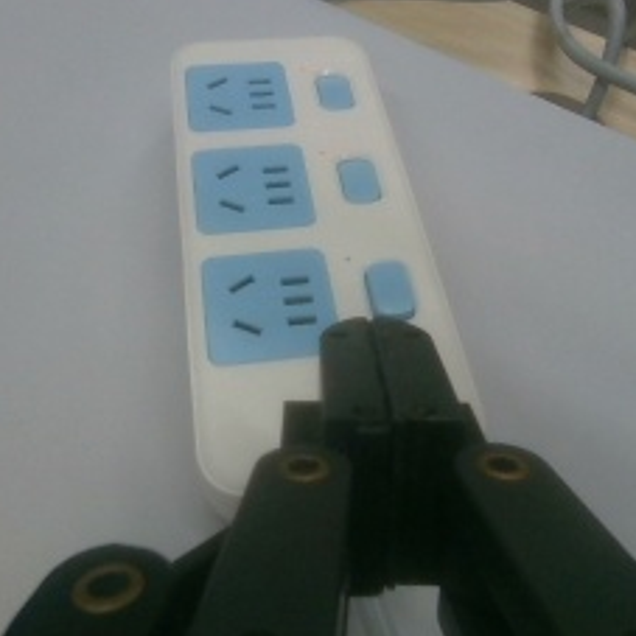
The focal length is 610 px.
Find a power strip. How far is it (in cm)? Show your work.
Position in the image: (301, 228)
Edges: (186, 288), (415, 214)
Size in the image = sqrt((415 - 186)^2 + (288 - 214)^2) = 241 px
Actual size: about 7.1 cm
Depth = focal length * actual size / size in the image = 610 * 7.1 / 241 = 18.0 cm
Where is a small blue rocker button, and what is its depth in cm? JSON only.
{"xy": [388, 281], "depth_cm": 16.7}
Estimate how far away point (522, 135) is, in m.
0.25
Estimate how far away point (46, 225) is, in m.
0.21
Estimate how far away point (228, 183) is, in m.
0.18
